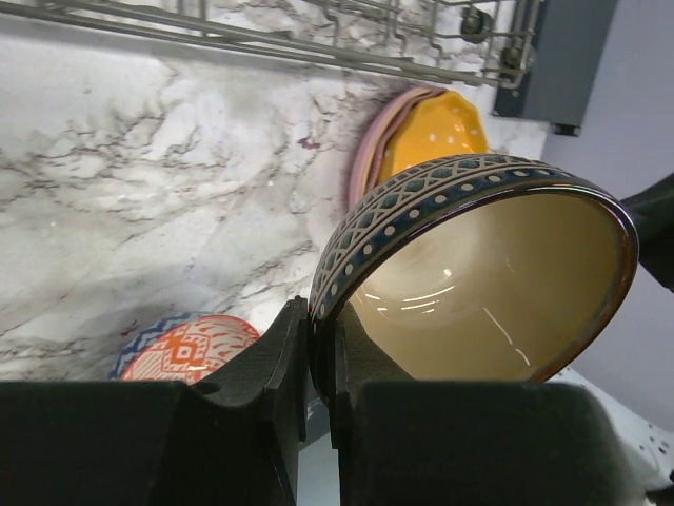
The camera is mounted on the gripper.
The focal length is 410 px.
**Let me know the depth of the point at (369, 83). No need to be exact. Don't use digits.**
thirty-nine centimetres

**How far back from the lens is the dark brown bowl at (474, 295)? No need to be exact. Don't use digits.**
eighteen centimetres

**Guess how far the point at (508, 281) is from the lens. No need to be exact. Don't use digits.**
seventeen centimetres

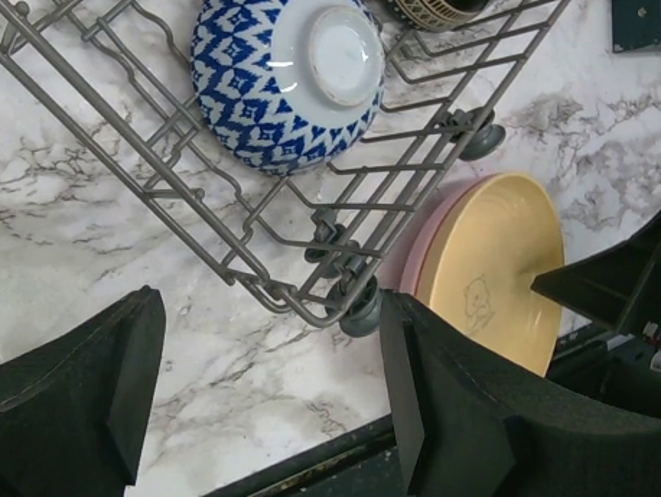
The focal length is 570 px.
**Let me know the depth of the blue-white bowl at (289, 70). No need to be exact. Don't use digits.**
twenty-seven centimetres

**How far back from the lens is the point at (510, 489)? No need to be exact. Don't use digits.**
seven centimetres

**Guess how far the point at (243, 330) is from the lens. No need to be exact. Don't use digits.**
thirty-four centimetres

